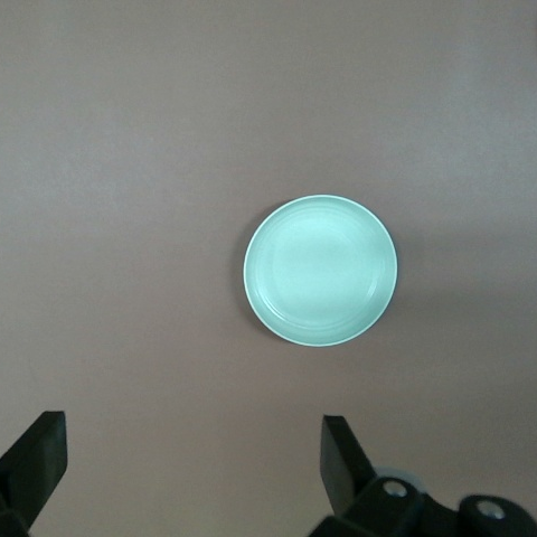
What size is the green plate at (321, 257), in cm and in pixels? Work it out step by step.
Actual size ≈ 19.9 cm
Opposite edges: (244, 270), (396, 270)
Size in pixels = 396 − 244 = 152 px
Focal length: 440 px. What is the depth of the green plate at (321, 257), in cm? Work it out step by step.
Distance = focal length × actual size ÷ size in pixels = 440 × 19.9 ÷ 152 = 57.6 cm
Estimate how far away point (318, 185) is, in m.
0.574
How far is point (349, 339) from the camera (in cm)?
57.6
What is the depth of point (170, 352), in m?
0.612
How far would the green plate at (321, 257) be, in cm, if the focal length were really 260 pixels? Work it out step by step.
Distance = focal length × actual size ÷ size in pixels = 260 × 19.9 ÷ 152 = 34.0 cm
